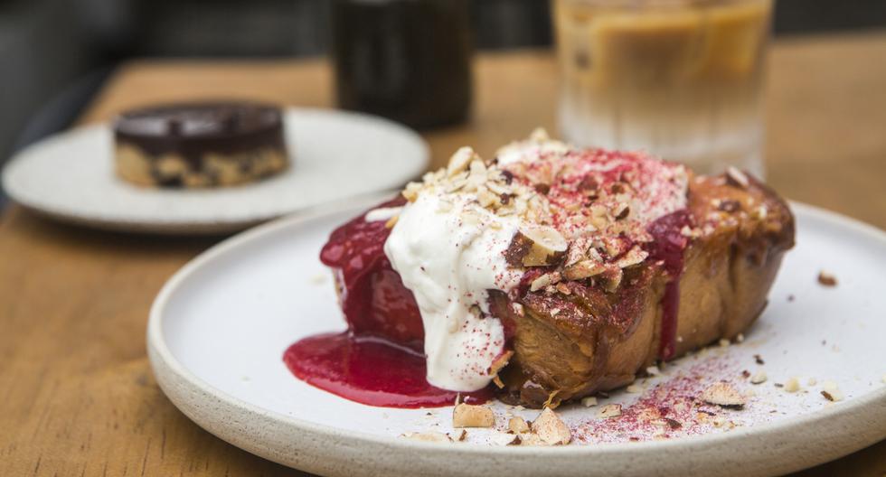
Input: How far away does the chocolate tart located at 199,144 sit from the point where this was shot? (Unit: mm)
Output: About 678 millimeters.
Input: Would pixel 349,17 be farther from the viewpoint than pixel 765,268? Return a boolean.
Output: True
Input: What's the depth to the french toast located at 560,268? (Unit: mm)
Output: Looks like 457 millimeters.
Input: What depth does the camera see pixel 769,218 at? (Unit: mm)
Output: It's about 500 millimeters away.
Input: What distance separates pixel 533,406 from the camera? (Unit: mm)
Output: Its depth is about 457 millimeters.
